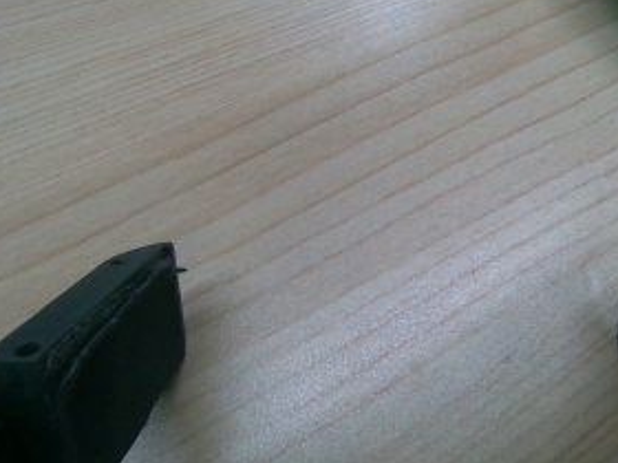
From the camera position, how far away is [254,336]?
0.342ft

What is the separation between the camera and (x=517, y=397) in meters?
0.10

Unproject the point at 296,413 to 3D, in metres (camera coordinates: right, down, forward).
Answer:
(-0.002, 0.037, 0.098)

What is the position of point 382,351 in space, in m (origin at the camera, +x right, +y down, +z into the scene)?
(0.016, 0.026, 0.101)

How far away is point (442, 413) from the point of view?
0.10 metres

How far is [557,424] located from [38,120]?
0.14 m

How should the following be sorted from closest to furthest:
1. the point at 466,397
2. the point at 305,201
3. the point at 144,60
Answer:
the point at 466,397 → the point at 305,201 → the point at 144,60

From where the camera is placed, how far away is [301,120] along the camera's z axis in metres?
0.13

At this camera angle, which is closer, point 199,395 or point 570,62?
point 199,395

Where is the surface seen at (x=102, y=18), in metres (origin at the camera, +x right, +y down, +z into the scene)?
(-0.061, -0.064, 0.148)

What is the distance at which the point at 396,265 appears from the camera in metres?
0.11

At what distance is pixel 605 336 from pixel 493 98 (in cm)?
6.8

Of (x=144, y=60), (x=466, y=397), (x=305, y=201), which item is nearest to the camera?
(x=466, y=397)

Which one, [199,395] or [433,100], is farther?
[433,100]

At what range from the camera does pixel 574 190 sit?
0.375 ft

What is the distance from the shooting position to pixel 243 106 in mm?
129

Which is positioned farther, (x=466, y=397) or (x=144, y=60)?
(x=144, y=60)

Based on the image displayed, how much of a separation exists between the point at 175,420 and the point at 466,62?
0.387 feet

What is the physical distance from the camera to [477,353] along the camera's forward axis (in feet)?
0.33

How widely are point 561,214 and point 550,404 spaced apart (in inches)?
1.77

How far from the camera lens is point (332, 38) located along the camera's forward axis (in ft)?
0.46

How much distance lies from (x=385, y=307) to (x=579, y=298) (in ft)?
0.15

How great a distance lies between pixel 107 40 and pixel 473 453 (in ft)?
0.47
